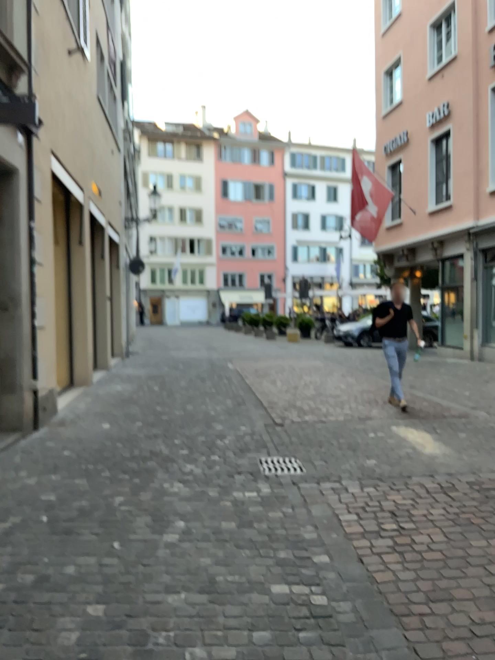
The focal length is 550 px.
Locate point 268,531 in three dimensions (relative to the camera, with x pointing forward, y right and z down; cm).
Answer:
(319, 12, 120)

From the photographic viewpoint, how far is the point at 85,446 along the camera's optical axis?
493cm

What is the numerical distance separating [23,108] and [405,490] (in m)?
4.20

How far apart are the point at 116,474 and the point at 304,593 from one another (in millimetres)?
2043

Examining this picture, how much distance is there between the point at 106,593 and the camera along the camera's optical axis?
248 centimetres

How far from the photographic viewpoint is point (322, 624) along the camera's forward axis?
2316 millimetres

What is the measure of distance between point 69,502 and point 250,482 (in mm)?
1270

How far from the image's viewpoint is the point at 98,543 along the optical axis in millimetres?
2973

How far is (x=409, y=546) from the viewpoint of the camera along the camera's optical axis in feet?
9.78

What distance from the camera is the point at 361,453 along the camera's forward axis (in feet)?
15.5

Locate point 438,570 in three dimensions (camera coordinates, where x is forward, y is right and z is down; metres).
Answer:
(2.72, 0.94, 1.22)

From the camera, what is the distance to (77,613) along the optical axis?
2.31 meters

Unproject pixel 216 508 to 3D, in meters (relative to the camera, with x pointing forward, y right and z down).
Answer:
(3.54, -0.19, 1.19)

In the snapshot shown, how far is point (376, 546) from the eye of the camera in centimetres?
300

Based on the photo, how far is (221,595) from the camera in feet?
8.16
